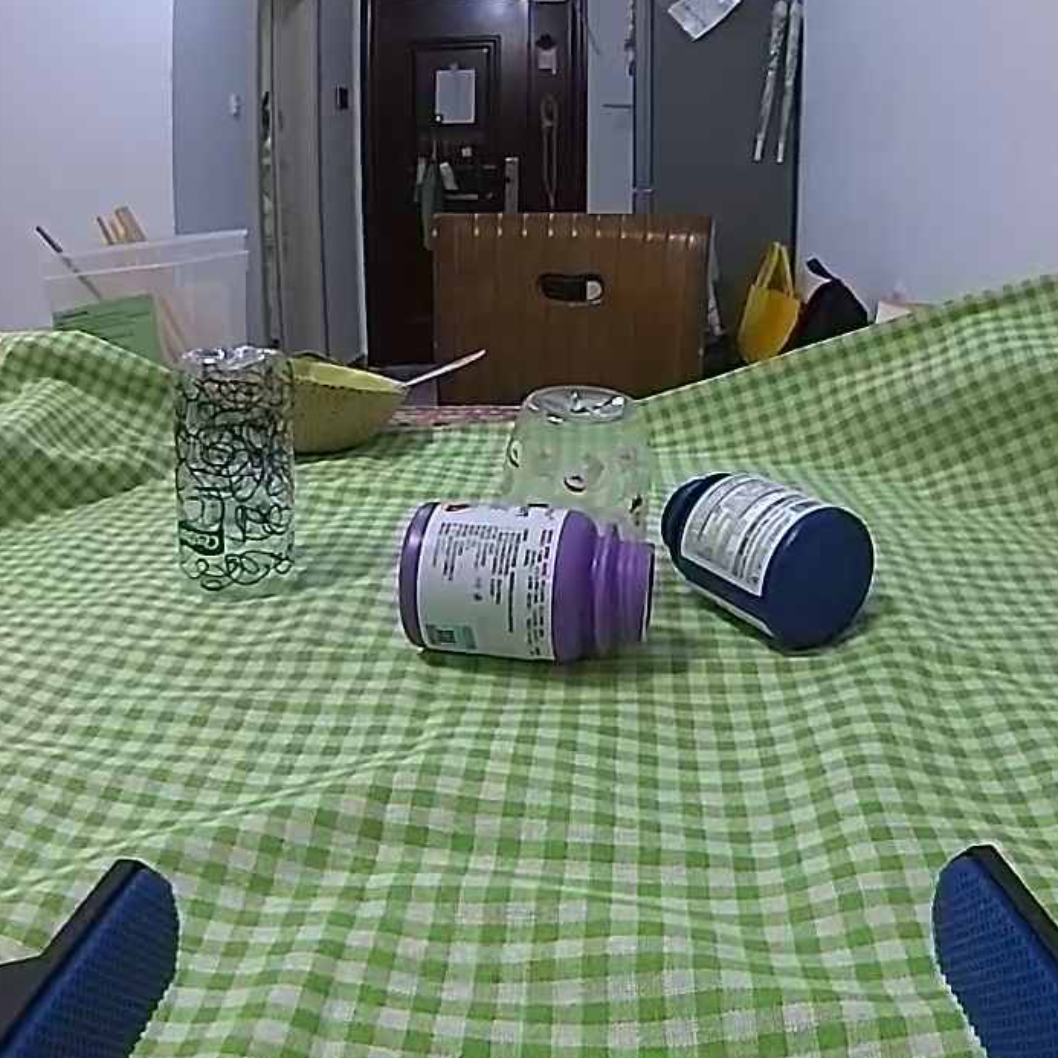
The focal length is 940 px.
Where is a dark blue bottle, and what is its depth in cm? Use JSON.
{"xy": [770, 556], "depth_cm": 37.9}
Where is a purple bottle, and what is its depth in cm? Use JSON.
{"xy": [521, 582], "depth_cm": 36.2}
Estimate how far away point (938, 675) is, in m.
0.367
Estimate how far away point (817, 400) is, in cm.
64.2
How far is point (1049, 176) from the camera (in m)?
1.155
